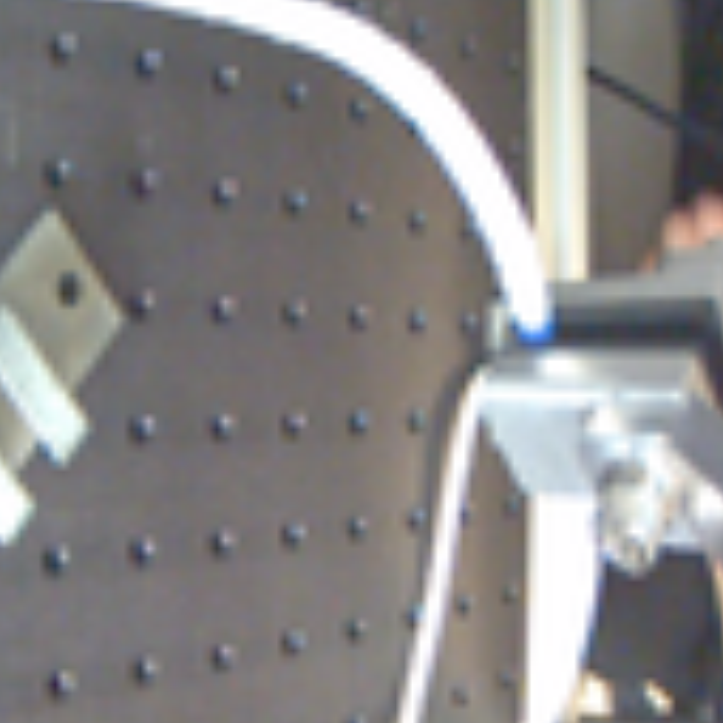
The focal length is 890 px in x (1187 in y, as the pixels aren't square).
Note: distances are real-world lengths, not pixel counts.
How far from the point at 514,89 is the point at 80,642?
0.218 metres

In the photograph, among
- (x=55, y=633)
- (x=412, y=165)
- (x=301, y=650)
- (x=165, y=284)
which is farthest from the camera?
(x=412, y=165)

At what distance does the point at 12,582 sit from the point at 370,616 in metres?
0.120

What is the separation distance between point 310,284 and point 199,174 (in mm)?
45

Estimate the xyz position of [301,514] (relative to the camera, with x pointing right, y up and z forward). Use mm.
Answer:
(-18, -35, 268)

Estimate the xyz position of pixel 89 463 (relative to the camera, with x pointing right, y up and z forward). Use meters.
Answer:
(-0.071, -0.020, 0.224)

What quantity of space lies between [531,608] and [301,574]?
0.112 m

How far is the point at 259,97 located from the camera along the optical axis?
258 mm

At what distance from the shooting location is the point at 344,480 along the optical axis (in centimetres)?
27.9

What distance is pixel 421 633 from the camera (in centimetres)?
30.1

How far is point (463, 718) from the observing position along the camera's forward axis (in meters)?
0.315

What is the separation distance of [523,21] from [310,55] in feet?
0.352

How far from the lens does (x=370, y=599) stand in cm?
28.6

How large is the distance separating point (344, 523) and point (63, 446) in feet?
0.357

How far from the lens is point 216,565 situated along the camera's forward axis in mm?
249

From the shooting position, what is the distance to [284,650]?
0.876ft

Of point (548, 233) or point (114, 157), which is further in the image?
point (548, 233)

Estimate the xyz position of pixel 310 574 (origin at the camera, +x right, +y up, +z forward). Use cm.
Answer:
(-1.6, -4.9, 27.0)

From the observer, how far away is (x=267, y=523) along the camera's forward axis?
0.853ft

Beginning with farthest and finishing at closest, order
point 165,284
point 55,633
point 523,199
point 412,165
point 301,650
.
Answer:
point 523,199 → point 412,165 → point 301,650 → point 165,284 → point 55,633

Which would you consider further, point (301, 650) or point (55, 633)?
point (301, 650)

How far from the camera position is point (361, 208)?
285 millimetres

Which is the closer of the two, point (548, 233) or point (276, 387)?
point (276, 387)
